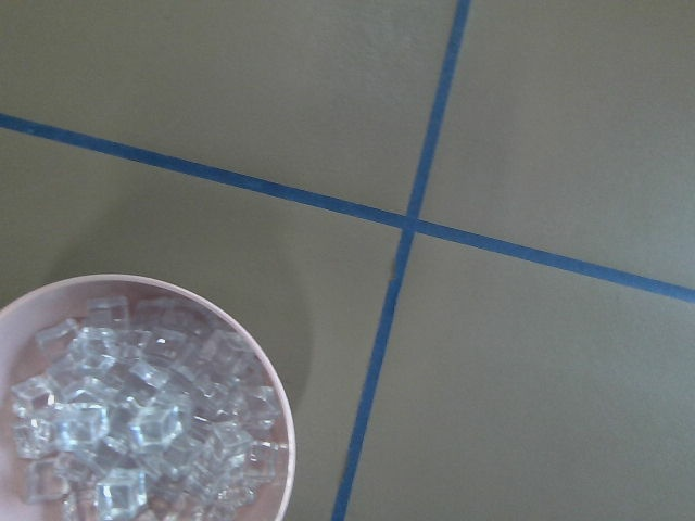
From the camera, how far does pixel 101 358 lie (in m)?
0.315

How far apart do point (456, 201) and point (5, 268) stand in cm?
34.3

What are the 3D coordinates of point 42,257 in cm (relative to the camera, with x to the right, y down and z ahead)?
(-22.8, -0.1, 37.4)

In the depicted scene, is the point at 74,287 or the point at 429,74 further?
the point at 429,74

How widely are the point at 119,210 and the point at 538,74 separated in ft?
1.103

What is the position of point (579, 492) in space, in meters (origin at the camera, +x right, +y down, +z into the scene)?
(0.181, 0.184, 0.394)

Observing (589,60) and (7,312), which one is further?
(589,60)

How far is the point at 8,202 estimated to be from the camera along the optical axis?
0.373 m

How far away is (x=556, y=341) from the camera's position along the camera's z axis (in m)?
0.392

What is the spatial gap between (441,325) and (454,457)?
0.340ft

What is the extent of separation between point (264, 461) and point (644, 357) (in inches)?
11.85

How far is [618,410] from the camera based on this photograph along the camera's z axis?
39.5 centimetres

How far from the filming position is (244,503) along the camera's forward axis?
1.081 ft

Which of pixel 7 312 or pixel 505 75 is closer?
pixel 7 312

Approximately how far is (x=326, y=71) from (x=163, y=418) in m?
0.272

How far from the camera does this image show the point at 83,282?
28.2 cm

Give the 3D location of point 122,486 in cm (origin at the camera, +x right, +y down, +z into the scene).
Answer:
(-14.7, 14.8, 32.5)

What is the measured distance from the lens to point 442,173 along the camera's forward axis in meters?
0.387

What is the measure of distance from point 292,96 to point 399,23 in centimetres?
9.9

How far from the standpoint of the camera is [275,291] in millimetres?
382

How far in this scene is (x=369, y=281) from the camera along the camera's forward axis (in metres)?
0.385
